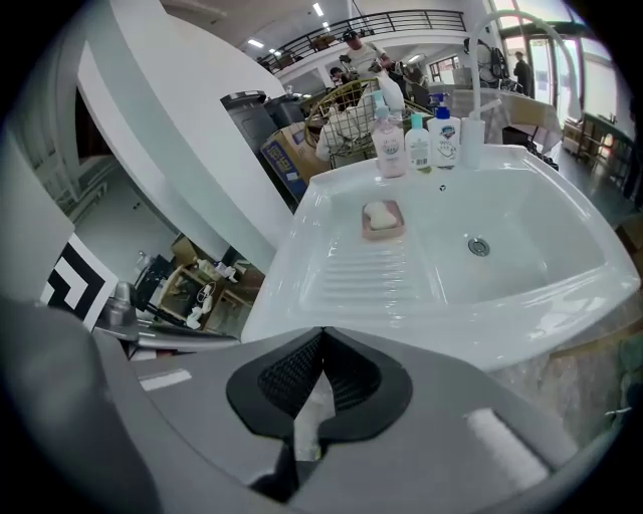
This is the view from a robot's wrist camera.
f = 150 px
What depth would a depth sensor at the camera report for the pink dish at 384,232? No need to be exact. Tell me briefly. The z-distance from the camera to the pink dish at 384,232 is 274 mm.
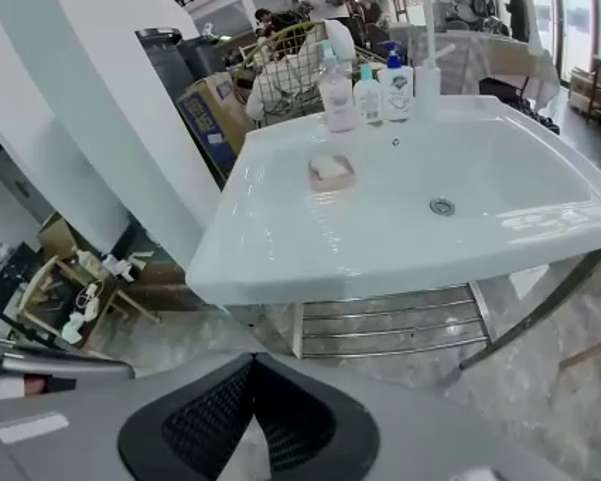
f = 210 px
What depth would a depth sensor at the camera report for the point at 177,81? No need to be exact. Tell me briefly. The z-distance from the camera to the point at 177,81 is 841 mm.
